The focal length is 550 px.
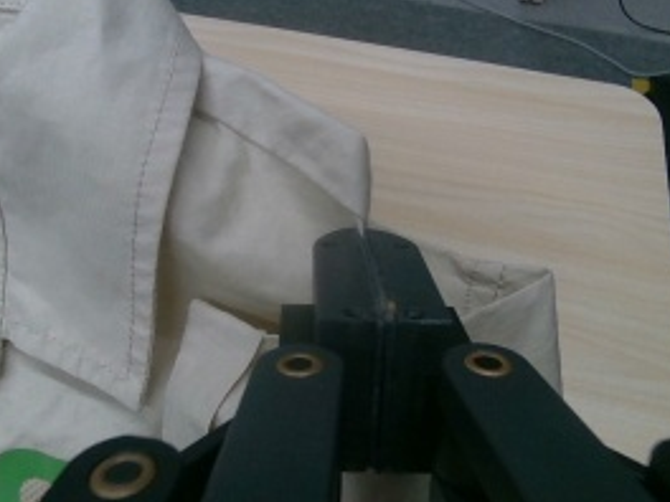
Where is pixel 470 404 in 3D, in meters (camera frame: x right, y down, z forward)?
(0.015, 0.017, 0.064)

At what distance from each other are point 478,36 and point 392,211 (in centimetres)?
131.7

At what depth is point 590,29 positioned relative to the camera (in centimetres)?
143.8

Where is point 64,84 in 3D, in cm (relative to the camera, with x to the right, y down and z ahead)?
(-5.4, -3.3, 10.6)

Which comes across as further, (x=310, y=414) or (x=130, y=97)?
(x=130, y=97)

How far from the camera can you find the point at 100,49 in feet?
0.343

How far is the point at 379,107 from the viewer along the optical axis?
1.051 feet

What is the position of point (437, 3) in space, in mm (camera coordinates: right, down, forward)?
(282, -681, 1512)

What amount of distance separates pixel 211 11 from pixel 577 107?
1.358 m

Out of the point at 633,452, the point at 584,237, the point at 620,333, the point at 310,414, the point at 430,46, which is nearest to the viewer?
the point at 310,414

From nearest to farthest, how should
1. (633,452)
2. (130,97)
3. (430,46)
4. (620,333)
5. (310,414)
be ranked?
(310,414), (130,97), (633,452), (620,333), (430,46)

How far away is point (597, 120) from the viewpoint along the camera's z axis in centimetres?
32.0

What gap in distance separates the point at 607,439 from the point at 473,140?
16.3 centimetres

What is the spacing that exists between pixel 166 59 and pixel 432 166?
0.211 m

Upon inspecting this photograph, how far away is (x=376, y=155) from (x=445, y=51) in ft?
3.997

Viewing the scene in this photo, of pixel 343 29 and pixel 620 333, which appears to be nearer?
pixel 620 333

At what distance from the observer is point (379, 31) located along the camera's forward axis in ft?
4.726

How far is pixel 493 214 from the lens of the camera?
0.282 meters

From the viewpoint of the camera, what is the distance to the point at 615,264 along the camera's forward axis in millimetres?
269

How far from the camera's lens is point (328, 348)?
78mm

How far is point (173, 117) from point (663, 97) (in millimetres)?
1478

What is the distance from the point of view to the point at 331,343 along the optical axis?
0.256ft
